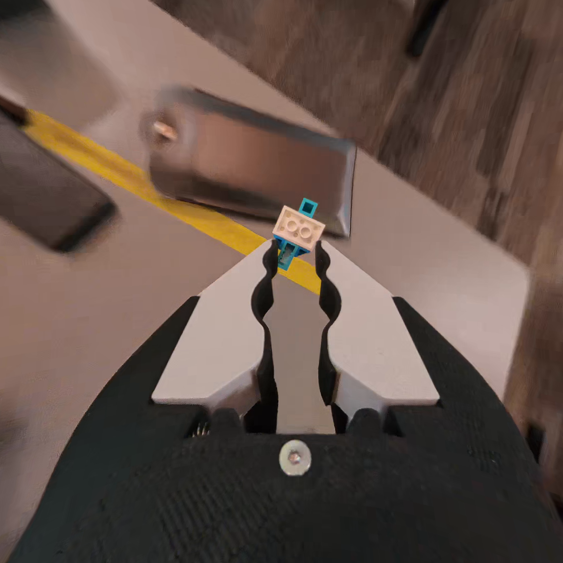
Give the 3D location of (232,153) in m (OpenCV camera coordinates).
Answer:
(-0.045, -0.125, 0.260)

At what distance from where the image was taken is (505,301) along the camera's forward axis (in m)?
0.360

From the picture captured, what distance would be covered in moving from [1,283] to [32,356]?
0.199ft

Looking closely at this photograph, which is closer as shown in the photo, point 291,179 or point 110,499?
point 110,499

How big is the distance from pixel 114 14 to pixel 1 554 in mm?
445

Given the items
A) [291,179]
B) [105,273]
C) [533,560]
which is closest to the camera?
[533,560]

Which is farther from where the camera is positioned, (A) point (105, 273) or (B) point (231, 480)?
(A) point (105, 273)

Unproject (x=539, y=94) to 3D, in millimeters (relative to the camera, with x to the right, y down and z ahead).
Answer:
(1496, -1088, 1433)

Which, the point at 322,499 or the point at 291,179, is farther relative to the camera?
the point at 291,179

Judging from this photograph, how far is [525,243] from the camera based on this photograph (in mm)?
1320

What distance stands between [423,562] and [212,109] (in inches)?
12.15

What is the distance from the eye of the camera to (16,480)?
22.2cm

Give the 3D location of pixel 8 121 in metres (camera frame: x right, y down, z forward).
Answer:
(-0.204, -0.122, 0.213)

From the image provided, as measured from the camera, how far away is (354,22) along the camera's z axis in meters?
1.139

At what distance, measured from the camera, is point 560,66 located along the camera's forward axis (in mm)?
1504

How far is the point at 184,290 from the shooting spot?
258 mm

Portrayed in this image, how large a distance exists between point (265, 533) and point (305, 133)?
12.24 inches

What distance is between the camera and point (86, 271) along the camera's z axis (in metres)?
0.240

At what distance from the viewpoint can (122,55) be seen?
253 mm

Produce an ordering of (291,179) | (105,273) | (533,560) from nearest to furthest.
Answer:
(533,560) < (105,273) < (291,179)

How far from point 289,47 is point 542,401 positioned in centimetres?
194.9

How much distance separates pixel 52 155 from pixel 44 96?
6.5 centimetres

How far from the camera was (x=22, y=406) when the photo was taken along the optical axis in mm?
225
